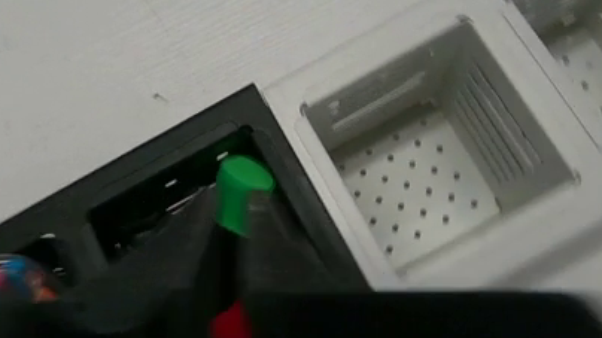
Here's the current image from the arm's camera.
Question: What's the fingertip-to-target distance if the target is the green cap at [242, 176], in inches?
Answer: about 3.5 in

